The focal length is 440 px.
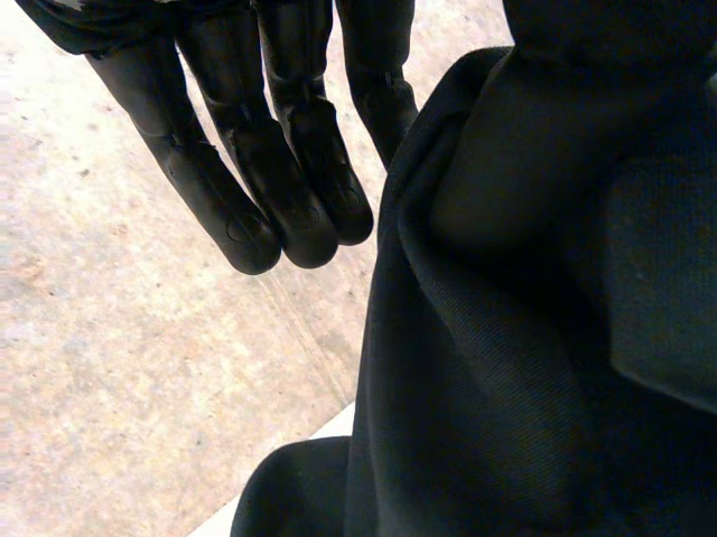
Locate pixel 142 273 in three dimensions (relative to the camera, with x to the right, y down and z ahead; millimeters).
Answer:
(-290, 2, 586)

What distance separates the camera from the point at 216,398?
2.050ft

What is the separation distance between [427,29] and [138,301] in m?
0.66

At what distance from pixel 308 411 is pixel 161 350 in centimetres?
23.6

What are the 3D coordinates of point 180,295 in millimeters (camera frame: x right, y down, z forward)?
(-247, 33, 606)

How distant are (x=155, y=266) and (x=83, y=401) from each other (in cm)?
19.2

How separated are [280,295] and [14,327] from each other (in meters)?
0.33

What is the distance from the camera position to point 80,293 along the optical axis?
55.5cm

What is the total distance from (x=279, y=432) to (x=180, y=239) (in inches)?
12.55

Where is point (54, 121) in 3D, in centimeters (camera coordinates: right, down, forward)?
(-38.2, -18.9, 54.5)

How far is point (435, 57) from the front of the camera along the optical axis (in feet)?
2.59

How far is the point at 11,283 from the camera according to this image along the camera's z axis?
1.724 feet

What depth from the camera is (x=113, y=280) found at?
57.1cm

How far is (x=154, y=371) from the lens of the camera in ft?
1.94

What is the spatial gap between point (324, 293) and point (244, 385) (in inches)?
7.13

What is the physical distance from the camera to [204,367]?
61.8cm

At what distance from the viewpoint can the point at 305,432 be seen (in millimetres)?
679

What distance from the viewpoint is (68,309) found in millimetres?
550
